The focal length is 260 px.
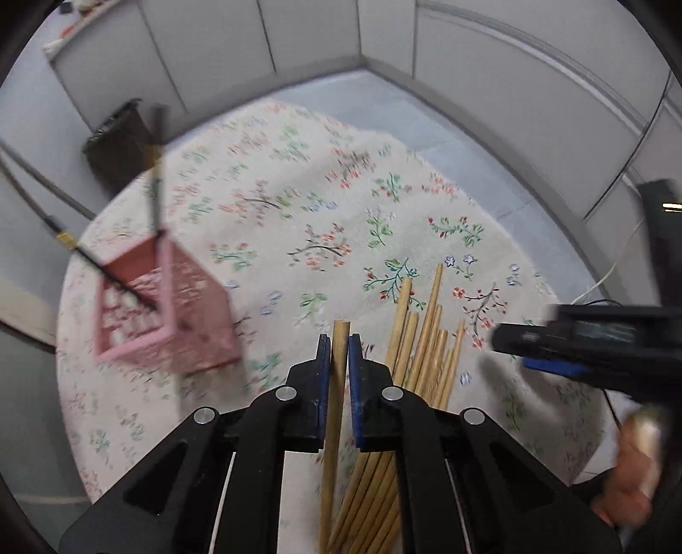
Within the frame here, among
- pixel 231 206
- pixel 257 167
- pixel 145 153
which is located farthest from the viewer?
pixel 145 153

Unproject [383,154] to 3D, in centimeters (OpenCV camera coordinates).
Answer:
(5.0, -14.5, 28.3)

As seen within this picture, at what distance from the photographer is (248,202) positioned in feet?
0.849

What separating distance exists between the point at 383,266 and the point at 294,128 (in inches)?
9.51

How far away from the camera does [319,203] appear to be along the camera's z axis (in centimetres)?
26.1

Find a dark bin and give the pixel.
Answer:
[119, 141]

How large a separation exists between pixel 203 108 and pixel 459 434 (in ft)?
4.048

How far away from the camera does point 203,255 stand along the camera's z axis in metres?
0.244

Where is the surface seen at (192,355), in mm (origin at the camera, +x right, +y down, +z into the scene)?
(-101, 52, 153)

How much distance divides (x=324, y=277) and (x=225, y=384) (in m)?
0.126

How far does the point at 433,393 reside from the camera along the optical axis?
0.176 m

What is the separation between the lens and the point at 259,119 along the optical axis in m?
0.332

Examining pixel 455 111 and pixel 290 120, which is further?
pixel 455 111

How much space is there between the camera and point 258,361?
19.9 centimetres

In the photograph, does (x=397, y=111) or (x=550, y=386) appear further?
(x=397, y=111)

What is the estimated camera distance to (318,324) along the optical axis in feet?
0.678

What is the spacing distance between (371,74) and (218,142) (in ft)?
3.321

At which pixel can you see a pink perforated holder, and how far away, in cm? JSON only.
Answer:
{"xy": [166, 307], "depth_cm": 11.6}

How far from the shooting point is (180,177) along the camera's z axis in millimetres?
299
